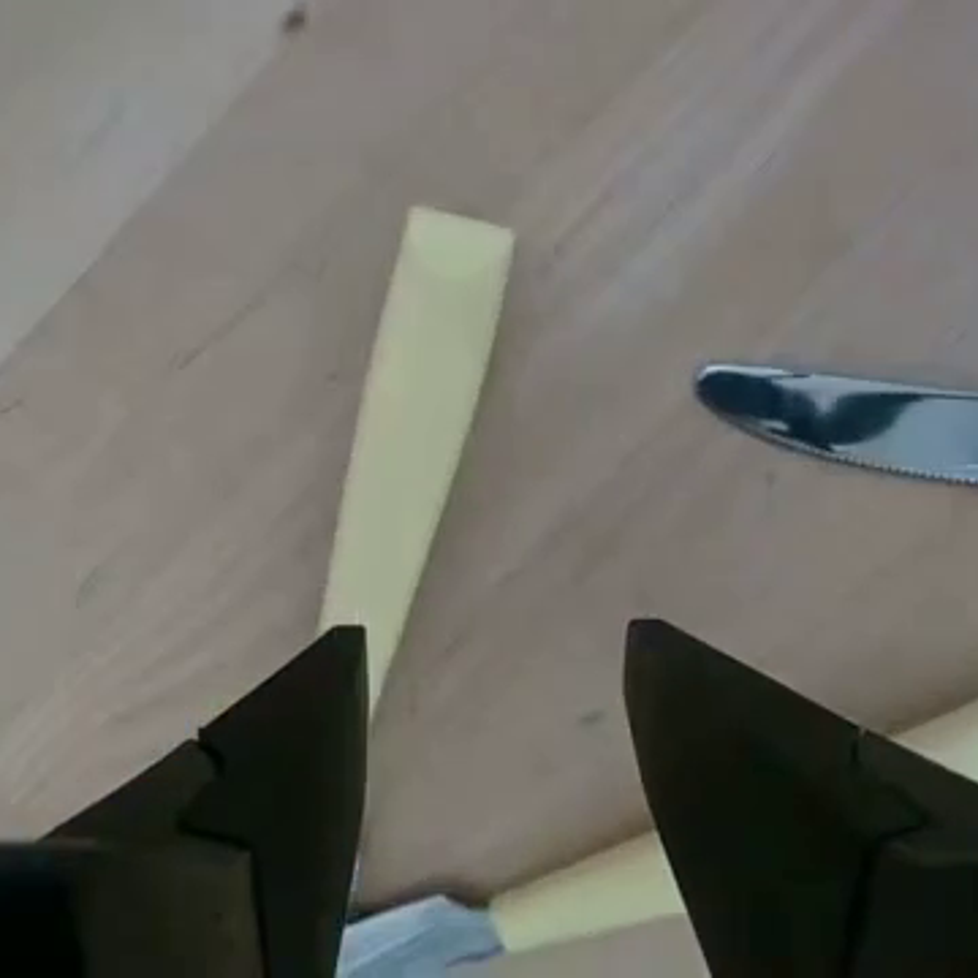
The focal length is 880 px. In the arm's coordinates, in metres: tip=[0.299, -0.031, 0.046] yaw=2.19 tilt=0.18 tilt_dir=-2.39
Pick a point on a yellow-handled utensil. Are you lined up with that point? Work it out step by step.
Yellow-handled utensil: pixel (414, 430)
Spot straight below the gripper: (473, 562)
Offset right in the image ≈ -0.010 m
Offset up in the image ≈ 0.023 m
Image right, in the arm's axes = (cos(yaw), sin(yaw)) = (cos(2.19), sin(2.19)) = (-0.580, 0.814)
Image up, in the arm's axes = (-sin(yaw), cos(yaw)) = (-0.814, -0.580)
Move = offset right · image right + offset up · image up = -0.010 · (-0.580, 0.814) + 0.023 · (-0.814, -0.580) = (-0.013, -0.021) m
Goal = tip + move = (0.299, -0.031) + (-0.013, -0.021) = (0.286, -0.052) m
Length of the move = √((-0.013)² + (-0.021)²) = 0.025 m
Lined up (within 0.02 m)? 0.025 ≥ 0.02, so no
